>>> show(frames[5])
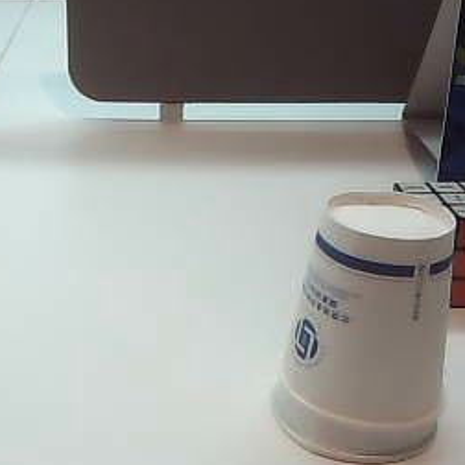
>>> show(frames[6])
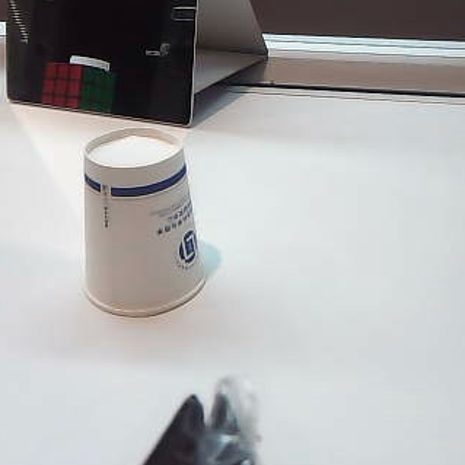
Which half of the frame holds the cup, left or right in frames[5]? right
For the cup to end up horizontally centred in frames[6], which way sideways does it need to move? right
